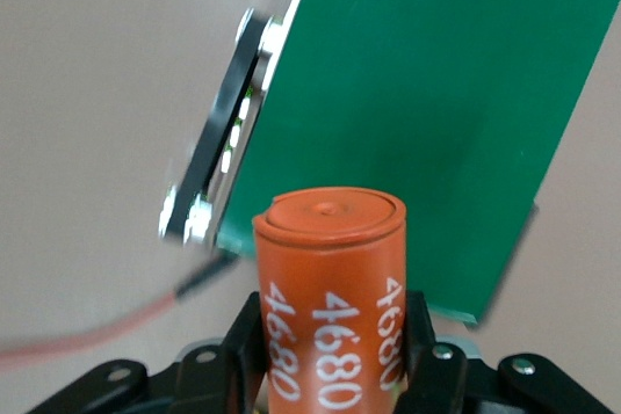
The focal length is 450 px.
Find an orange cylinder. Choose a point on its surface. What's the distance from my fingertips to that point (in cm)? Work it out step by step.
Where the fingertips would meet: pixel (337, 315), depth: about 16.4 cm
Orange cylinder: pixel (333, 303), depth: about 11.6 cm
Forward = object depth - fingertip depth = 11.6 - 16.4 = -4.8 cm
Right of the fingertips: about 0.2 cm
Down from the fingertips: about -2.2 cm
Distance = sqrt(forward^2 + right^2 + down^2) = sqrt((-4.8)^2 + 0.2^2 + (-2.2)^2) = 5.3 cm
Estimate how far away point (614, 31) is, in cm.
30.5
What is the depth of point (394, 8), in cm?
21.6
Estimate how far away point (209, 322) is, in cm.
30.3
